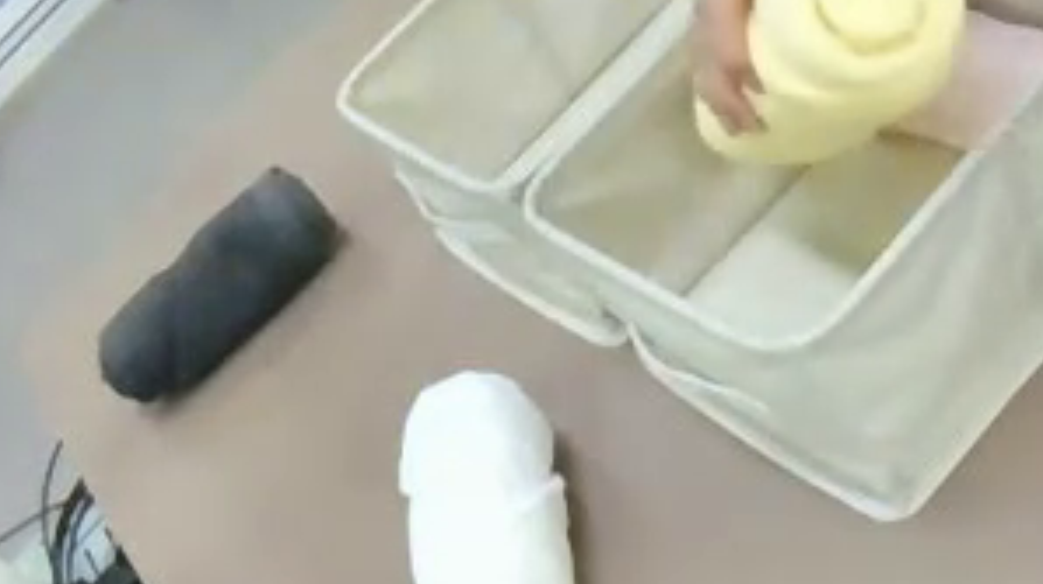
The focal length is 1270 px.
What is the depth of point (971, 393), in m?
0.591
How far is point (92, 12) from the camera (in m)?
4.032
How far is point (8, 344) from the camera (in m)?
2.967
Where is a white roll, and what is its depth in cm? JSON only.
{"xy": [488, 515], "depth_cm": 63.0}
